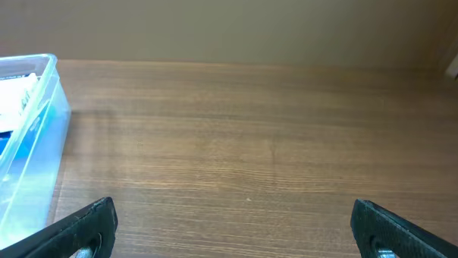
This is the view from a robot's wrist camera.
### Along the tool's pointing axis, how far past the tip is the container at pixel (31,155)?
0.139 m

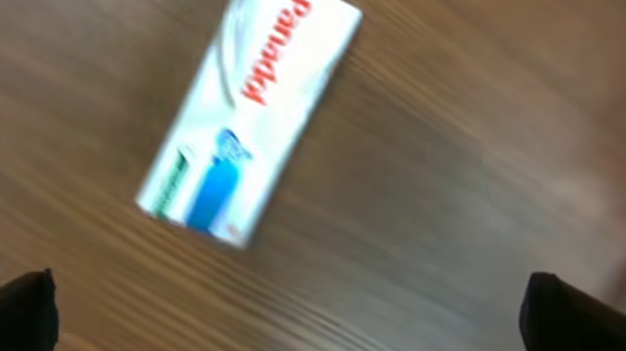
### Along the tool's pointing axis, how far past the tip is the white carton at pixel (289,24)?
0.124 m

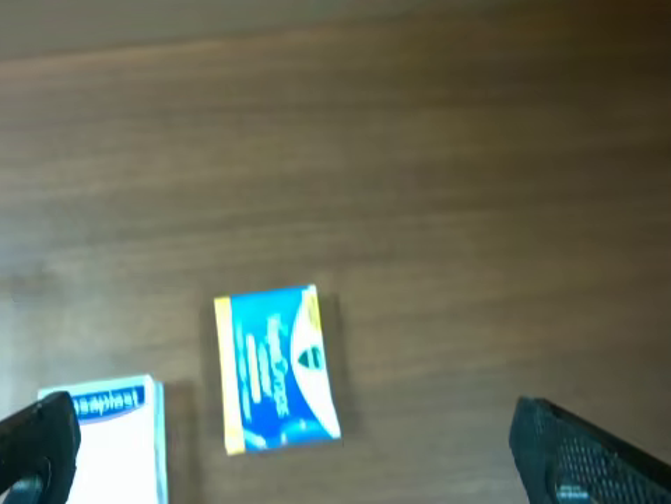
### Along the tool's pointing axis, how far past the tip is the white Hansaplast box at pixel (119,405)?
0.166 m

